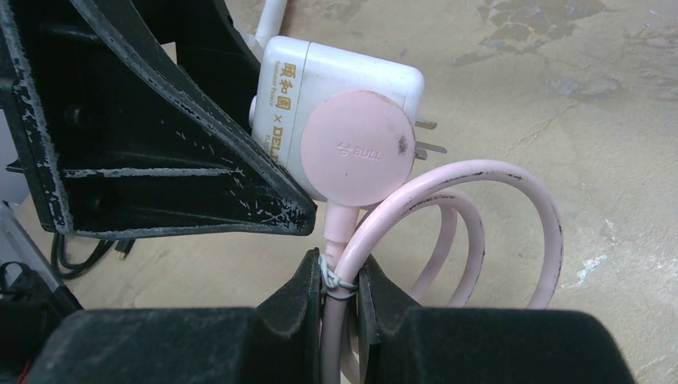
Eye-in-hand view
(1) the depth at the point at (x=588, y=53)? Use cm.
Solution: Maybe 25.4 centimeters.
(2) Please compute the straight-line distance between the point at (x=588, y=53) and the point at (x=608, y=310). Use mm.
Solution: The distance is about 185 millimeters.
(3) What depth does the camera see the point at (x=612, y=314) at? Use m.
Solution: 0.184 meters or so.
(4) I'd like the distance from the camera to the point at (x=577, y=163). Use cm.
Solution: The camera is 22.4 centimeters from the point at (x=577, y=163).
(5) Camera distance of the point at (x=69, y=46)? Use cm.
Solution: 9.3 centimeters.
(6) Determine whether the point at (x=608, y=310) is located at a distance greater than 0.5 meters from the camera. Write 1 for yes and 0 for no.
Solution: 0
